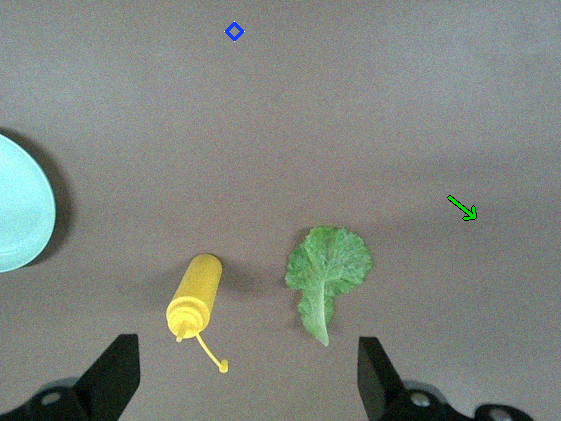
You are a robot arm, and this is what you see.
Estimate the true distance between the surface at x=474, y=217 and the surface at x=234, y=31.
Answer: 41.5 centimetres.
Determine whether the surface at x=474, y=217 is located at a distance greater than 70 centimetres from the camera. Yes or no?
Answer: No.
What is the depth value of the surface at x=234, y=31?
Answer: 45.8 centimetres.
